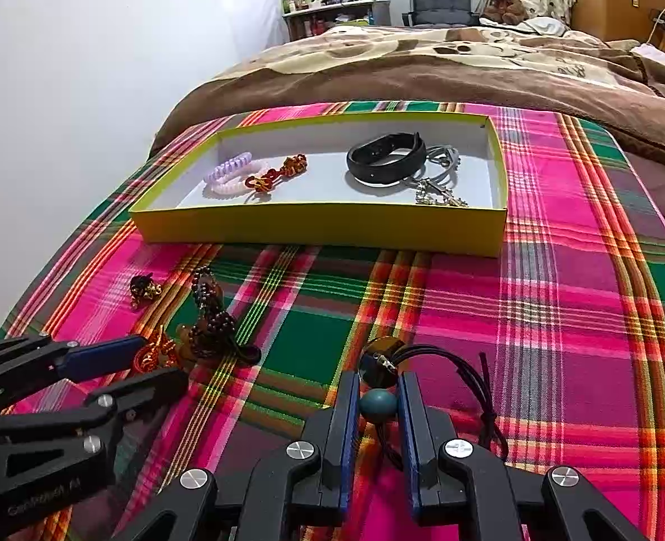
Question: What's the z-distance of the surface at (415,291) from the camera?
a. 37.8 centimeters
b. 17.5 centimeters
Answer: b

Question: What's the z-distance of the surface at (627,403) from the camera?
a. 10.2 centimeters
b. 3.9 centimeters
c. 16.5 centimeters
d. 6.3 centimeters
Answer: a

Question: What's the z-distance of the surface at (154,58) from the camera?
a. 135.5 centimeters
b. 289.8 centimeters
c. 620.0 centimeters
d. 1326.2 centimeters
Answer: a

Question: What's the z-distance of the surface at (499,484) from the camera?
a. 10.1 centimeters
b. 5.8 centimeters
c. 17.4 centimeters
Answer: b

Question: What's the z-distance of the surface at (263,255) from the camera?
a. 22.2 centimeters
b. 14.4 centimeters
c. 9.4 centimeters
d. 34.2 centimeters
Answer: a

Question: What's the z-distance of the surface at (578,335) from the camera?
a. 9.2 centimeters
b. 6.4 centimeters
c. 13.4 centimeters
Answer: c

